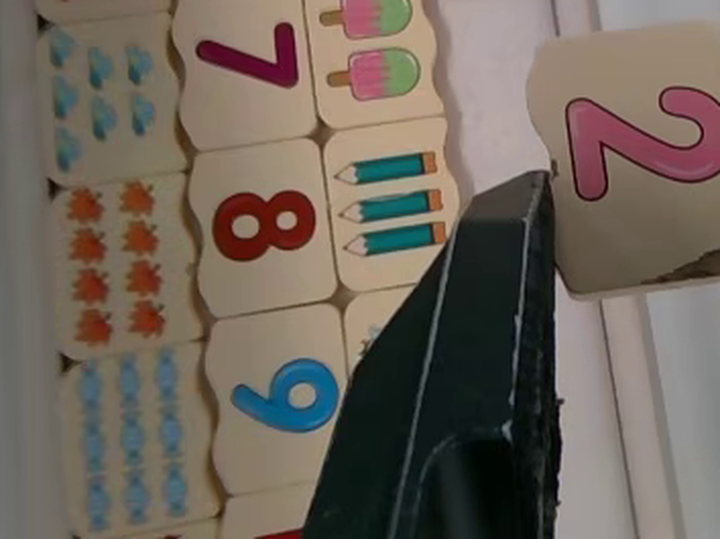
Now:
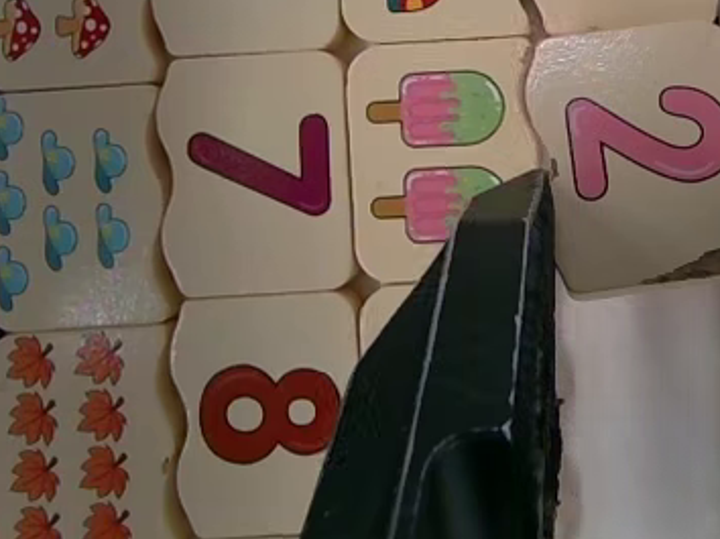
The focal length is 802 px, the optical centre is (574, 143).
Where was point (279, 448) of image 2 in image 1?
[271, 247]
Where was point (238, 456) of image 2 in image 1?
[243, 256]
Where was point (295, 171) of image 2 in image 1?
[272, 60]
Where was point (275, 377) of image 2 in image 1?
[266, 198]
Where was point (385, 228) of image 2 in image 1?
[337, 92]
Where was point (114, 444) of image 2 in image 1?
[150, 258]
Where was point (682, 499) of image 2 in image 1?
hidden
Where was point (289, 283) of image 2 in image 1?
[272, 134]
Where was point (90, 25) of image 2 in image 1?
out of view
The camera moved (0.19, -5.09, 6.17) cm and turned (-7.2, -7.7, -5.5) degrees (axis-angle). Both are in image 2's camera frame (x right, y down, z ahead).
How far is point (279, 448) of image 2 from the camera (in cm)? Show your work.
Match in image 1: (271, 247)
Lens distortion: small
With the camera's turn undone = (271, 247) rotated by (7.2, 7.7, 5.5) degrees = (387, 120)
Disparity in y = 120 − 448 = -328 px
Pixels from centre = 120 − 143 = -23 px
Depth = (focal length × move down − pixels from centre × move ahead) ÷ disparity = (802 × (-5.09) − (-23) × 6.17) ÷ (-328) = (-4082.18 − (-141.91)) ÷ (-328) = -3940.27 ÷ (-328) = 12.0 cm
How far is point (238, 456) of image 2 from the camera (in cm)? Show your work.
Match in image 1: (243, 256)
Lens distortion: small
With the camera's turn undone = (243, 256) rotated by (7.2, 7.7, 5.5) degrees = (361, 126)
Disparity in y = 126 − 456 = -330 px
Pixels from centre = 126 − 143 = -17 px
Depth = (focal length × move down − pixels from centre × move ahead) ÷ disparity = (802 × (-5.09) − (-17) × 6.17) ÷ (-330) = (-4082.18 − (-104.89)) ÷ (-330) = -3977.29 ÷ (-330) = 12.1 cm
